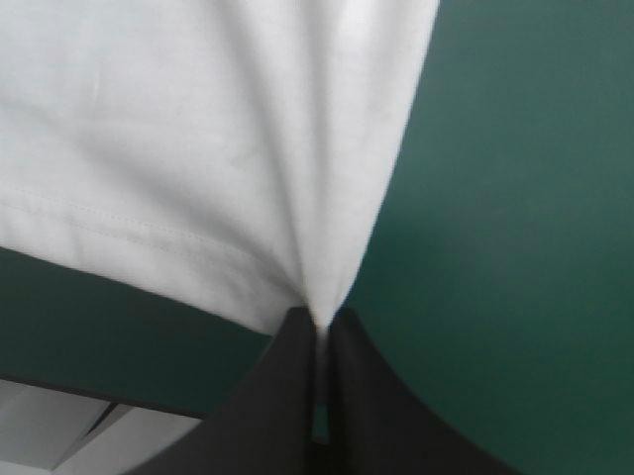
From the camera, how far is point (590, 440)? 188mm.
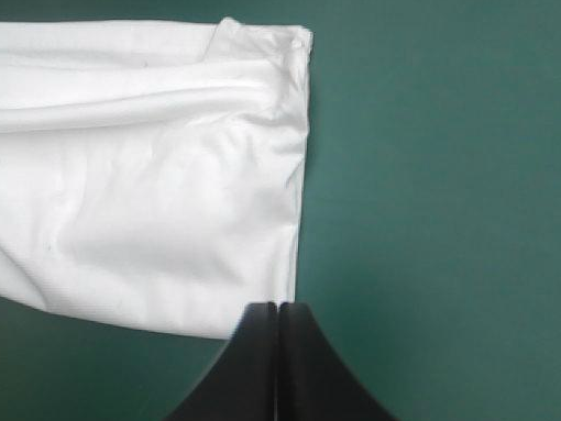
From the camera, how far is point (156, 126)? 357mm.
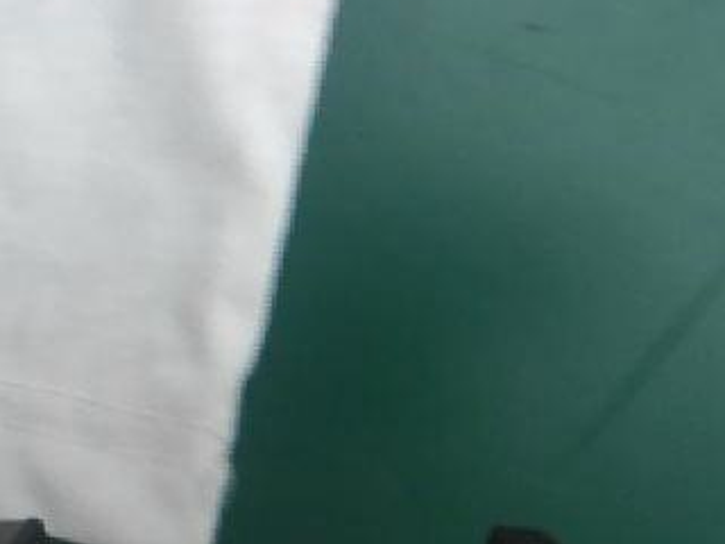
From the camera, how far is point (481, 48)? 152mm.
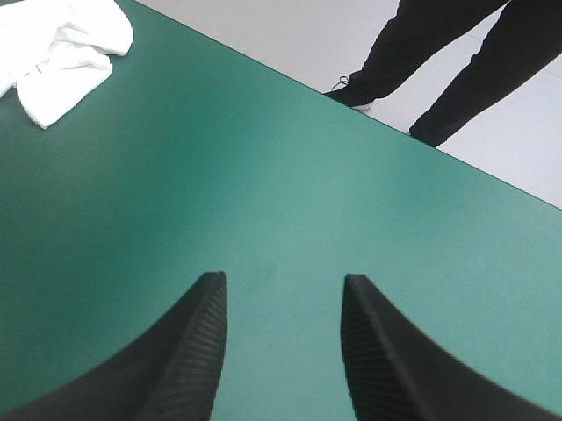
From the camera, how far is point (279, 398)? 375mm.
